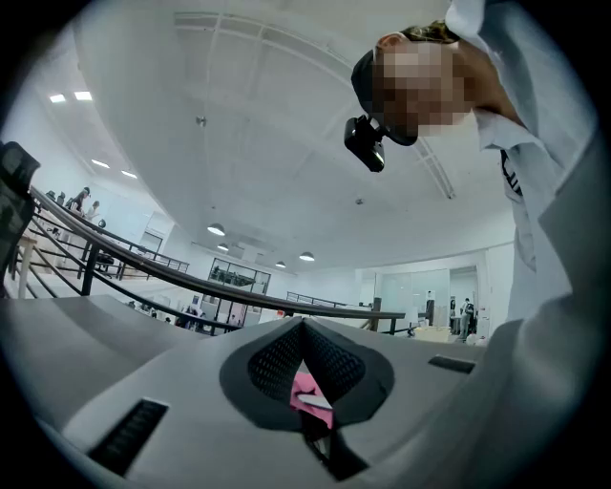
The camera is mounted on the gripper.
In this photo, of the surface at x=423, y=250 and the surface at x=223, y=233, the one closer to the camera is the surface at x=423, y=250.
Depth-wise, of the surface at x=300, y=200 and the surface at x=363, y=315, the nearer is the surface at x=363, y=315.
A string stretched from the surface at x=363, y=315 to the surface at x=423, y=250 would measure 2.62 meters.
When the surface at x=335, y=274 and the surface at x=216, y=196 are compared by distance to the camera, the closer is the surface at x=216, y=196.
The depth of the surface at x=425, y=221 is 2.77 meters.
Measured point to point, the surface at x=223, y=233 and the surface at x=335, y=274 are 4.13 meters apart.
